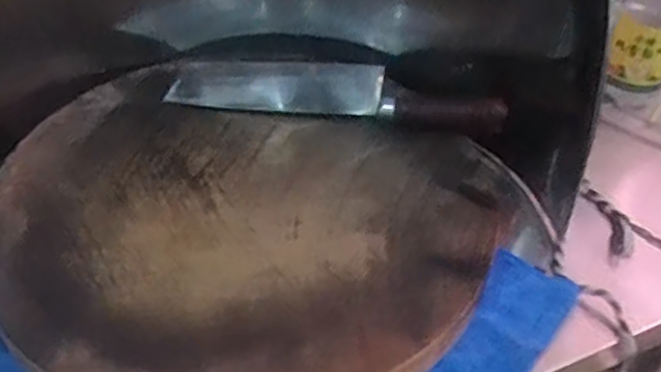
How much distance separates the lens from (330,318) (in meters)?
0.438

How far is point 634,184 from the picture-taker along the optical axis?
67.4 cm

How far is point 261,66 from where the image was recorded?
2.026 feet

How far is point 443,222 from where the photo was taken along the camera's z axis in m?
0.492

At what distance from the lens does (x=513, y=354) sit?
1.523 feet

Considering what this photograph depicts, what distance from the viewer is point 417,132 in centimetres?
55.7

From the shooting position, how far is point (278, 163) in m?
0.544

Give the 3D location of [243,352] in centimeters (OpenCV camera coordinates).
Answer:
(-5.3, 10.2, 41.4)

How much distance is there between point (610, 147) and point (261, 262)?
387mm

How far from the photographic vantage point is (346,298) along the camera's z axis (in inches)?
17.75

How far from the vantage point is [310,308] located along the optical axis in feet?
1.458

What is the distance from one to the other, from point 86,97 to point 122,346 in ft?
0.945

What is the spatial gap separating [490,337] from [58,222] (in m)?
0.321

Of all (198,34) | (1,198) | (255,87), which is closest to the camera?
(1,198)

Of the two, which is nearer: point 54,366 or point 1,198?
point 54,366

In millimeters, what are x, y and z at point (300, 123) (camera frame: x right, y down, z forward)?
(-25, -53, 573)

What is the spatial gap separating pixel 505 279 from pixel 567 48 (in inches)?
7.39

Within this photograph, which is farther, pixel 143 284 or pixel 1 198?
pixel 1 198

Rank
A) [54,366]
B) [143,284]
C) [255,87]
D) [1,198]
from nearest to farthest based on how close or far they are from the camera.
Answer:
[54,366]
[143,284]
[1,198]
[255,87]

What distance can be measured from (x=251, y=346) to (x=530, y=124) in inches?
14.23

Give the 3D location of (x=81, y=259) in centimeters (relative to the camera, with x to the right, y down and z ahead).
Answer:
(-17.5, 5.2, 47.2)

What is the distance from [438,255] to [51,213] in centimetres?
28.3

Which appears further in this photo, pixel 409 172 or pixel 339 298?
pixel 409 172
